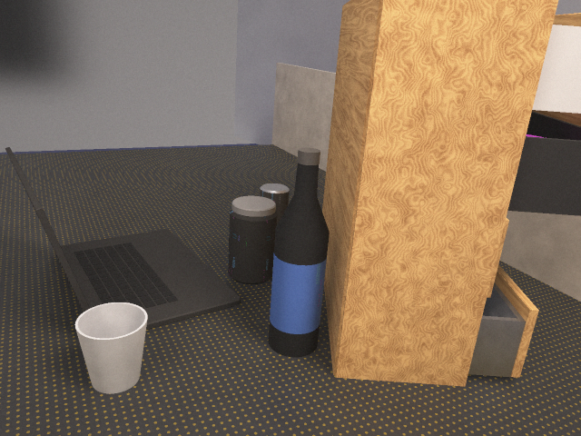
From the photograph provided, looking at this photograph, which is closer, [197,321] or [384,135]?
[384,135]

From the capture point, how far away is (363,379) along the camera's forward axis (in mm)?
677

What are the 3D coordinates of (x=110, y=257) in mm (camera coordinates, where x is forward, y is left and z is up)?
(948, 352, -77)

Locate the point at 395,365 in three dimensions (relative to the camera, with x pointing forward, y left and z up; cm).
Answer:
(66.8, -14.4, -20.3)

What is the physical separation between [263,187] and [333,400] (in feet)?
1.810

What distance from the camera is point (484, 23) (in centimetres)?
51.5

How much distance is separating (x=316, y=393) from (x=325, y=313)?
0.203m

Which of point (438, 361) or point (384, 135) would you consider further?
point (438, 361)

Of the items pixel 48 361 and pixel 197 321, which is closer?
pixel 48 361

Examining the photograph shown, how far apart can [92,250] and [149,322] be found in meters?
0.300

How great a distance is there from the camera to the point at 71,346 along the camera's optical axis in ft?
2.296

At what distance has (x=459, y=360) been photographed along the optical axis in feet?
2.177

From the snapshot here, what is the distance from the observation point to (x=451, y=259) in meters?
0.611

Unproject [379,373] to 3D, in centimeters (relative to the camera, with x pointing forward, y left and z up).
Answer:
(67.4, -12.3, -21.6)

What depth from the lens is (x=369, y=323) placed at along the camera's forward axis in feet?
2.119

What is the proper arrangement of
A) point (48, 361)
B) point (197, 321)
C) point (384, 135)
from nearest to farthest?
point (384, 135) < point (48, 361) < point (197, 321)

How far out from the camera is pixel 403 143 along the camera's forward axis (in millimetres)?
561

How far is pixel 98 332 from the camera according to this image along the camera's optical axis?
644 millimetres

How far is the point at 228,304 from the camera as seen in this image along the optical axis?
82.3 centimetres

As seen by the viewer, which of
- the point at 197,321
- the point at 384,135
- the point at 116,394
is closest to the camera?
the point at 384,135

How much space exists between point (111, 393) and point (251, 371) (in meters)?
0.183

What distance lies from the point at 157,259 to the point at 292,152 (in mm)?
1074

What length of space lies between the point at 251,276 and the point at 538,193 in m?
0.502
